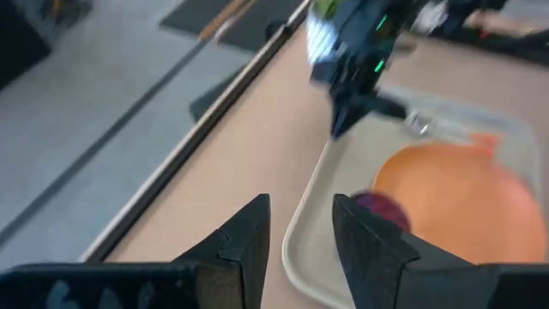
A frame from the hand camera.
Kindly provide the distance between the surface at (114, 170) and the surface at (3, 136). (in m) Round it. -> 0.9
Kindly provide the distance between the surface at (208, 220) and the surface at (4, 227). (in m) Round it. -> 1.8
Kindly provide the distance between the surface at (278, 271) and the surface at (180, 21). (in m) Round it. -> 2.6
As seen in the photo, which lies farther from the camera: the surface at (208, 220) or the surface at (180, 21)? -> surface at (180, 21)
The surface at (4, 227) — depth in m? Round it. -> 1.5
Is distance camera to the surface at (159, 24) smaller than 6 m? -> yes
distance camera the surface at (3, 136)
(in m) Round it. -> 1.9
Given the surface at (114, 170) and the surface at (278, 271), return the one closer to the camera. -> surface at (278, 271)
